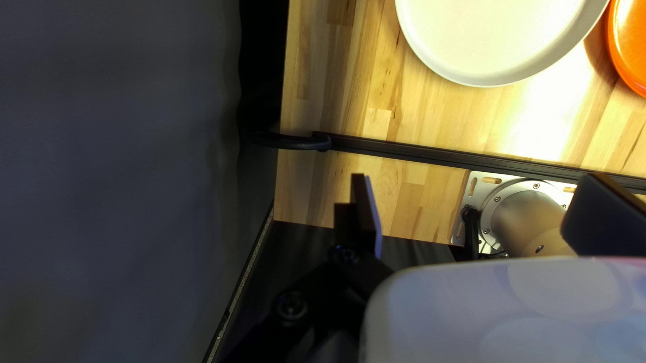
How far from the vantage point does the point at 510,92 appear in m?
0.476

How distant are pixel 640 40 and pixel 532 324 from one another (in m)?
0.553

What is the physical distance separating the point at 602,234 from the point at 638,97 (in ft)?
1.582

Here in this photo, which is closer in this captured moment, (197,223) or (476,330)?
(476,330)

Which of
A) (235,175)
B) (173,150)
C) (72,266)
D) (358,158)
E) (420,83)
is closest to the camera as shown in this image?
(72,266)

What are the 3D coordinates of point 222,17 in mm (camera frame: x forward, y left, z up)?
(491, 137, 236)

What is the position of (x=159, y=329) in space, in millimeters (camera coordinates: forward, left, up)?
(470, 213, -187)

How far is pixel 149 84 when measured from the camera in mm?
362

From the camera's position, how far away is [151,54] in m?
0.358

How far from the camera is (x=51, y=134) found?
26.2cm

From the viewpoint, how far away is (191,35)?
0.425m

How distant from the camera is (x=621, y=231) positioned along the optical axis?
121mm

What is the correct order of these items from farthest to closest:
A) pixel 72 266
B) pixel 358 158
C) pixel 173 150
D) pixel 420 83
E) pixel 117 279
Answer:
pixel 358 158 > pixel 420 83 > pixel 173 150 > pixel 117 279 > pixel 72 266

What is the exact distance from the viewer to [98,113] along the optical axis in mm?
302

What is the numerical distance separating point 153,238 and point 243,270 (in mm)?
434

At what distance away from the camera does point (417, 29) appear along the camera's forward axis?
0.452 meters

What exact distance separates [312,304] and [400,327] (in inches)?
1.29

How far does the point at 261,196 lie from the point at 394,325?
0.770 m

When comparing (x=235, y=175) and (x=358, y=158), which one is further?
(x=235, y=175)

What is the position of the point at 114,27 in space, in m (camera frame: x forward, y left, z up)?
(0.304, 0.176, 0.137)

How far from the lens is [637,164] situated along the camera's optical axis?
0.503 metres

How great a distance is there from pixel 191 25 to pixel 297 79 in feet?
0.478

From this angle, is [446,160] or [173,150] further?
[446,160]
